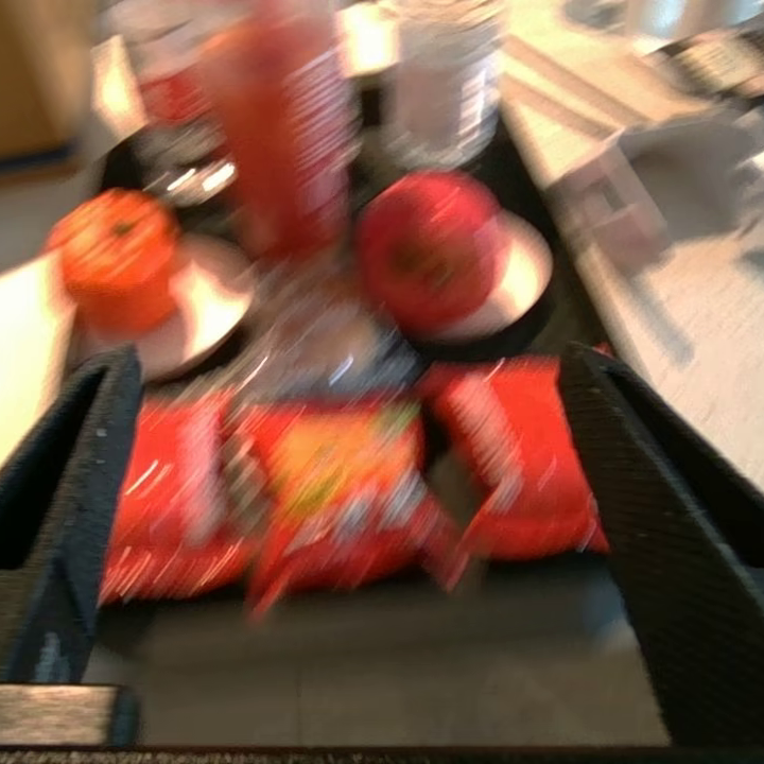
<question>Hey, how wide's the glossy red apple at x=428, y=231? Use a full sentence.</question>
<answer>To grasp the glossy red apple at x=428, y=231, the gripper must open about 7.1 centimetres.</answer>
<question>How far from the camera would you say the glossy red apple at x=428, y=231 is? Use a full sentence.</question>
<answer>The range from the camera to the glossy red apple at x=428, y=231 is 33.6 centimetres.</answer>
